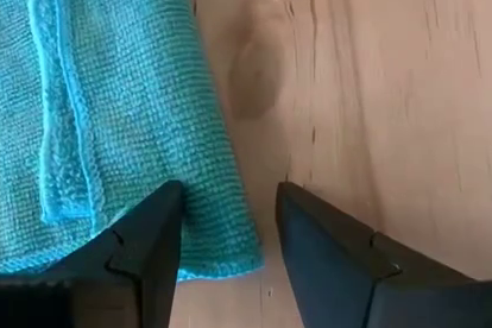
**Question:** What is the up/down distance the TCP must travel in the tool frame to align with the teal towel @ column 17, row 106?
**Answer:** up: 1.9 cm

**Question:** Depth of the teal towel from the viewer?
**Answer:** 13.4 cm

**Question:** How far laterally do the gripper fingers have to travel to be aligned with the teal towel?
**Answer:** left: 7.5 cm

